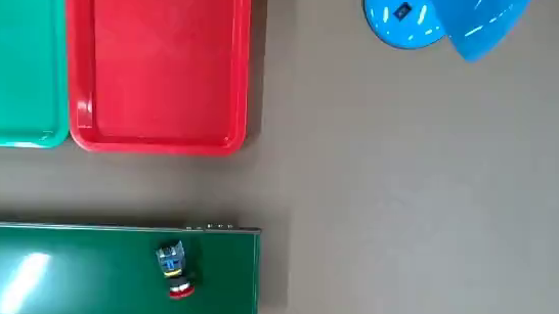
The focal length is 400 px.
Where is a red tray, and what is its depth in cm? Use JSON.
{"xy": [159, 28], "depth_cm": 58.7}
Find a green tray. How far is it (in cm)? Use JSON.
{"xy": [13, 272], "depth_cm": 58.9}
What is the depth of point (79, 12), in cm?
56.8
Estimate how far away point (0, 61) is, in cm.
60.4
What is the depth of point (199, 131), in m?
0.611
